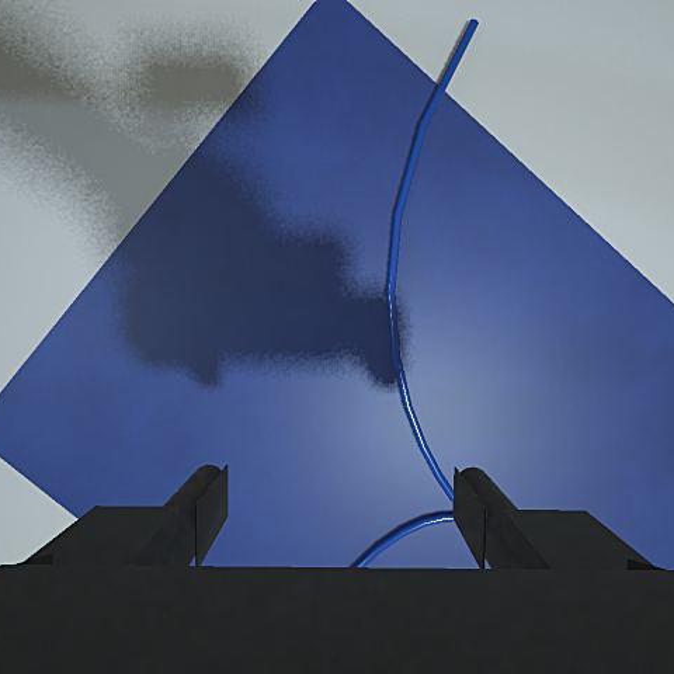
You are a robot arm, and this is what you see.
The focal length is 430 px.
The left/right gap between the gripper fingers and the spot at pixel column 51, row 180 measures 170 millimeters left.
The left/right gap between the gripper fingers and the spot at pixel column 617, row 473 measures 170 millimeters right.
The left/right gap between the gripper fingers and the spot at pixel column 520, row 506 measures 111 millimeters right.
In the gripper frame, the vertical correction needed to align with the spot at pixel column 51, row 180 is 146 millimeters up.
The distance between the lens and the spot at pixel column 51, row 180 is 249 millimeters.
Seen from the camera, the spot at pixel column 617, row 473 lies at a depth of 263 millimeters.
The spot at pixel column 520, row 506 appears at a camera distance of 265 millimeters.
